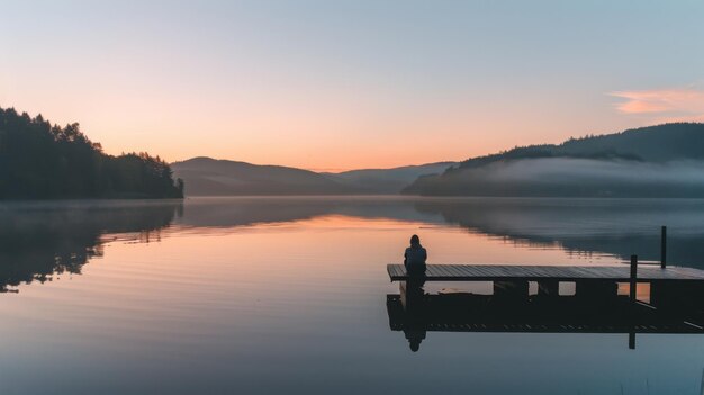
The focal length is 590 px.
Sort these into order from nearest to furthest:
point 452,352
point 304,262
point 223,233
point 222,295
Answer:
point 452,352 → point 222,295 → point 304,262 → point 223,233

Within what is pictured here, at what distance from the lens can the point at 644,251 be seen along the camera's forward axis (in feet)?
167

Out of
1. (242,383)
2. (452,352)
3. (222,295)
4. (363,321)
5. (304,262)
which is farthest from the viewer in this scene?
(304,262)

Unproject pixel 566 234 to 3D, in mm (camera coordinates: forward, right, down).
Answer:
(68188, 24589, 4260)

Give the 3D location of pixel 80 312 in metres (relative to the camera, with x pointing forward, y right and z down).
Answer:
(23.75, -10.86, 4.59)

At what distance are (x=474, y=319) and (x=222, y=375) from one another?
1134 cm

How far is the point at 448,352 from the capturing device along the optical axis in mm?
18750

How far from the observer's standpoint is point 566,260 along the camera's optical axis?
42.3 meters

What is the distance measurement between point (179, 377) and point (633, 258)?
59.2 ft

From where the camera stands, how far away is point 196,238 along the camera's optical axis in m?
60.4

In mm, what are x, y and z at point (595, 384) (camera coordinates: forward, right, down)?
(15852, 6496, 4981)

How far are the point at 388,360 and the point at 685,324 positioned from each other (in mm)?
13039

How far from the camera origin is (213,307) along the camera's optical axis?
980 inches

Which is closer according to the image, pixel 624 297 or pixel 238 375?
pixel 238 375

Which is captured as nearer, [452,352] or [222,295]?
[452,352]

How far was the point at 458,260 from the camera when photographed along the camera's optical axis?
4288cm

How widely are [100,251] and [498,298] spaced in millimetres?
33773

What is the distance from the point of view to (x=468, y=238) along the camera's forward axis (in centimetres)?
6291

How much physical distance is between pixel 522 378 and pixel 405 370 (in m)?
3.19

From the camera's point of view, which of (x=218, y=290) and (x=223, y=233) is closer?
(x=218, y=290)

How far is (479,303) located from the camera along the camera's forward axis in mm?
25812

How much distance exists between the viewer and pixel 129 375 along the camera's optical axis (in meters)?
15.8

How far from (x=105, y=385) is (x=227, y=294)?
13054mm
